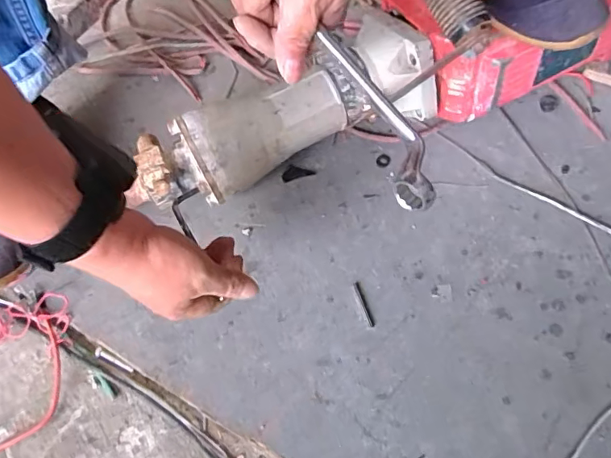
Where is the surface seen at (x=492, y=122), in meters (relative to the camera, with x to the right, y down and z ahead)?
(0.218, -0.123, 0.569)

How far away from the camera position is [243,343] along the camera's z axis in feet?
1.52

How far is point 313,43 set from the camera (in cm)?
30.1

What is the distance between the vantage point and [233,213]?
53.4 cm

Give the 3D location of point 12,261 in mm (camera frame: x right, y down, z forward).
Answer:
(-263, 29, 440)

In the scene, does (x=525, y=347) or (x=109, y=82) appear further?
(x=109, y=82)

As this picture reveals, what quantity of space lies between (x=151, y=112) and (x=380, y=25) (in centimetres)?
30.4

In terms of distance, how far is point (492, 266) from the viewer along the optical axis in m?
0.47

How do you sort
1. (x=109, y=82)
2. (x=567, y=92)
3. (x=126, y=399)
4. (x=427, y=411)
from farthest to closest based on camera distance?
(x=109, y=82)
(x=567, y=92)
(x=126, y=399)
(x=427, y=411)

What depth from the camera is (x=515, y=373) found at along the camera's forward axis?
428 millimetres

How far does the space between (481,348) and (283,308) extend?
0.19 metres

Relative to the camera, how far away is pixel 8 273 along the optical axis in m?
0.43

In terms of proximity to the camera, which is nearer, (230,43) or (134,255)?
(134,255)

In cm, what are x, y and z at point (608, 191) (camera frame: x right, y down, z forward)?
(31.5, -3.9, 50.8)

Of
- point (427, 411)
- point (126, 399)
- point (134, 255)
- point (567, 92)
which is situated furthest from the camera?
point (567, 92)

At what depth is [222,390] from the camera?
1.453 ft

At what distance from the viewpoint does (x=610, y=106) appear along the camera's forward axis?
0.56 m

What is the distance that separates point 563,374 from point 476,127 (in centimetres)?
28.5

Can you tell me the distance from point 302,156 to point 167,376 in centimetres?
27.8

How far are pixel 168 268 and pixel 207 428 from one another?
202 millimetres

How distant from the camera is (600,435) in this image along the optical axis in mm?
395

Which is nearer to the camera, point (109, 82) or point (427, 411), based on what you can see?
point (427, 411)

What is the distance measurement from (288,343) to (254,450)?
3.83 inches
